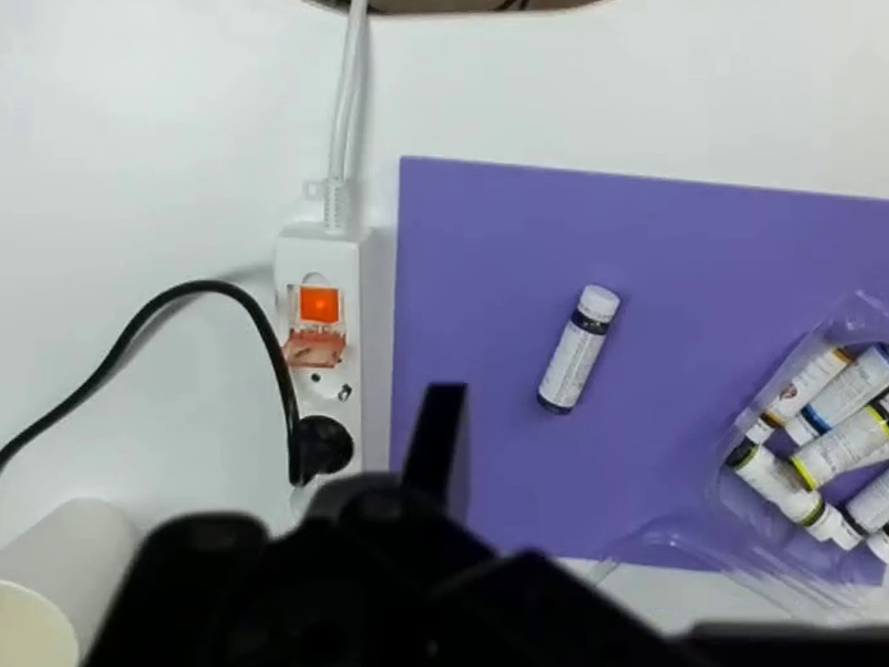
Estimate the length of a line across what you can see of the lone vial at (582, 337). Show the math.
Actual size ≈ 7.9 cm
Opposite edges: (551, 408), (605, 288)
Size in pixels = √((605 - 551)² + (408 - 288)²) = 132 px
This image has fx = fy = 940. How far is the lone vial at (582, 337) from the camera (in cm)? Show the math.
Depth = focal length × actual size / size in pixels = 940 × 7.9 / 132 = 56.3 cm
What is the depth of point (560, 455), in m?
0.591
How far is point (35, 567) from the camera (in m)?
0.531
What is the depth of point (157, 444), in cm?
60.0
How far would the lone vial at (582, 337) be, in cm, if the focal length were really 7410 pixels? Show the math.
Depth = focal length × actual size / size in pixels = 7410 × 7.9 / 132 = 443.5 cm
